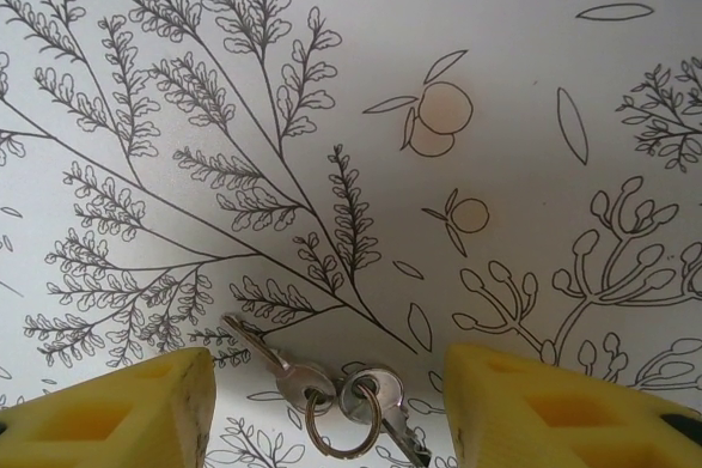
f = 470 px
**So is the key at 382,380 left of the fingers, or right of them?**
Right

